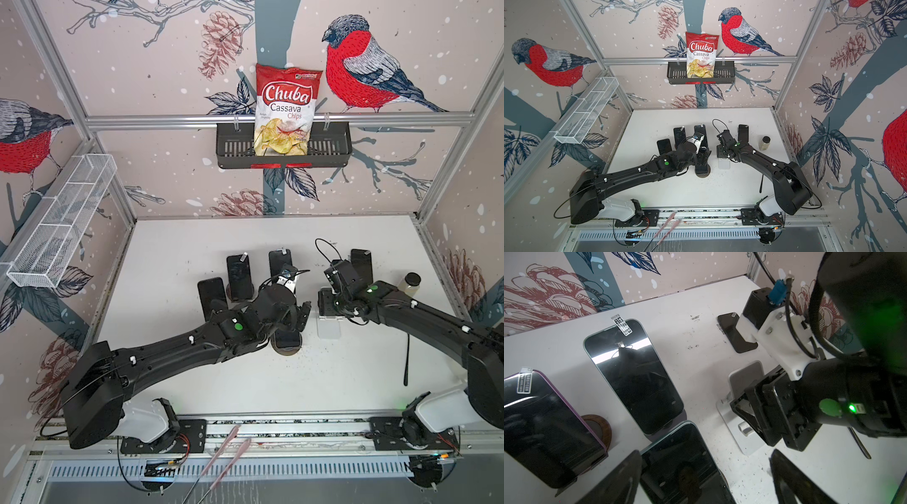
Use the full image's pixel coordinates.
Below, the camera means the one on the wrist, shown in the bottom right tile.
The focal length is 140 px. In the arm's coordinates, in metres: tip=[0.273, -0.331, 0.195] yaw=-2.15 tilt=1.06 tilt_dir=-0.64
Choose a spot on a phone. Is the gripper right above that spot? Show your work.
Phone: pixel (682, 465)
Going straight down, the gripper lands at: (697, 463)
Offset right in the picture ≈ -0.016 m
Offset up in the picture ≈ -0.002 m
Picture right, in the arm's axes = (cos(yaw), sin(yaw)) = (cos(-2.15), sin(-2.15)) = (-0.547, -0.837)
Picture up, in the arm's axes = (-sin(yaw), cos(yaw)) = (0.837, -0.547)
Move = offset right × picture right + offset up × picture up = -0.016 × (-0.547, -0.837) + (-0.002) × (0.837, -0.547) = (0.007, 0.014) m
Target = tip + move = (0.273, -0.331) + (0.007, 0.014) = (0.280, -0.317) m
Distance to move = √(0.007² + 0.014²) = 0.016 m
Lined up (within 0.02 m)? 0.016 < 0.02, so yes
